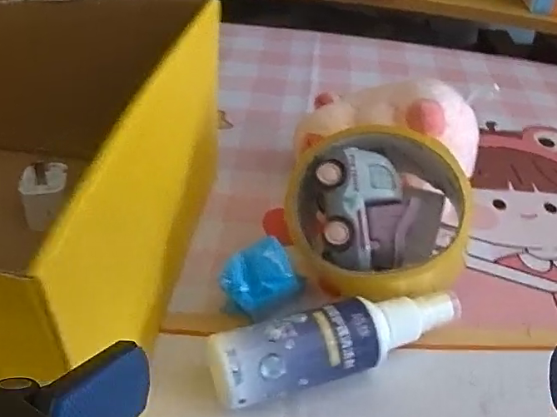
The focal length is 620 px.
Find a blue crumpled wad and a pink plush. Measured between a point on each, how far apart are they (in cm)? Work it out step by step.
Blue crumpled wad: at (256, 273), depth ~ 27.3 cm
Pink plush: at (417, 111), depth ~ 33.1 cm
Gap across the image ~ 11.1 cm
Depth gap = 33.1 - 27.3 = 5.8 cm
Straight-line distance = sqrt(gap across the image**2 + depth gap**2) = sqrt(11.1**2 + 5.8**2) = 12.5 cm
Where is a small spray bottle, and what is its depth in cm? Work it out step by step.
Position in the image: (329, 343)
Edges: (325, 305), (344, 377)
Size in pixels = sqrt((344 - 325)**2 + (377 - 305)**2) = 74 px
Real size ~ 3.2 cm
Depth = focal length * real size / size in pixels = 620 * 3.2 / 74 = 26.8 cm
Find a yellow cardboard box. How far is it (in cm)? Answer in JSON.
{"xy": [115, 220], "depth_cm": 20.3}
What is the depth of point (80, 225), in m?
0.173
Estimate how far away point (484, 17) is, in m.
0.596
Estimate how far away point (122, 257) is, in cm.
21.4
